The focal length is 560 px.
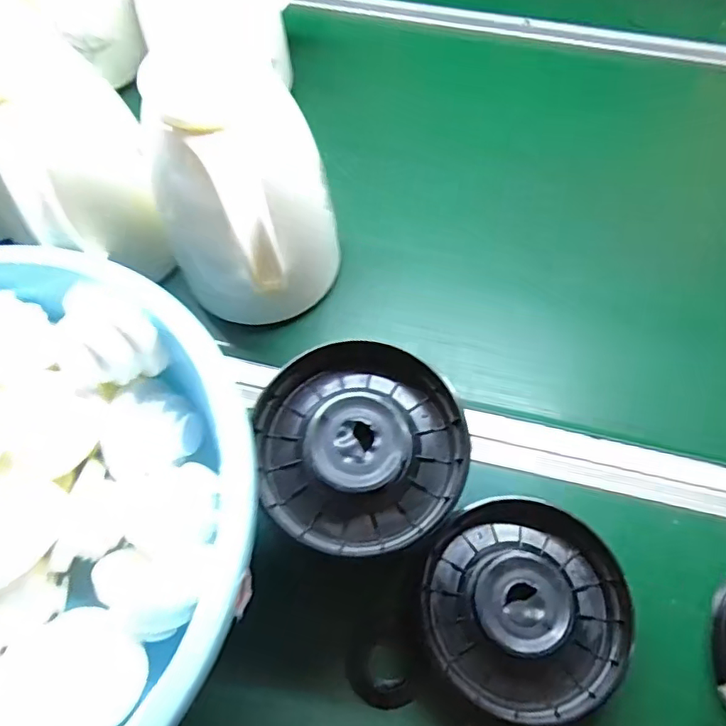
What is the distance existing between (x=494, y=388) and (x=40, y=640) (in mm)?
700

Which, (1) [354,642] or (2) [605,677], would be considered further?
(1) [354,642]

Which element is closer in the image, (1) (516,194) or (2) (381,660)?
(2) (381,660)

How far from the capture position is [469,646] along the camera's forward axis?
39.2 centimetres

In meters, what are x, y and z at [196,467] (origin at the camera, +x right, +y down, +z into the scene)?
(-0.126, 0.079, 0.424)

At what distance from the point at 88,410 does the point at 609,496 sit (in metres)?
0.410

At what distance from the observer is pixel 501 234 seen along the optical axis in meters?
0.861

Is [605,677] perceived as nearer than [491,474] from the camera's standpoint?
Yes

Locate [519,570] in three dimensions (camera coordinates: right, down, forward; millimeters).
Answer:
(109, 145, 392)

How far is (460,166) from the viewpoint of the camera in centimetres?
81.6

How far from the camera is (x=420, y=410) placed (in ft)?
1.301

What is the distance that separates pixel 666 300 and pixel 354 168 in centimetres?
50.4

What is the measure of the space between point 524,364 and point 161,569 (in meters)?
0.658

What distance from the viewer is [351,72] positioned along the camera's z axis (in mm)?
696

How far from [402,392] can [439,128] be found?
0.524 metres

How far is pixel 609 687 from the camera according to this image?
364 millimetres

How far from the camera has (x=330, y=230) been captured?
50.7cm

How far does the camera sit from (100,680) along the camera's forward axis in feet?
1.243

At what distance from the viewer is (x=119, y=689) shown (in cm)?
38.0

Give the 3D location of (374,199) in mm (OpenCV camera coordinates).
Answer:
(15, -226, 776)

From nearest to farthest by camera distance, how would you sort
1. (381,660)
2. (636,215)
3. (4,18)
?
(381,660)
(4,18)
(636,215)

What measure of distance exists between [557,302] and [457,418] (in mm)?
580

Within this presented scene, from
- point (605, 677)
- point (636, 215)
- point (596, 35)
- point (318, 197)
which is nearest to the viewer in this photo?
point (605, 677)
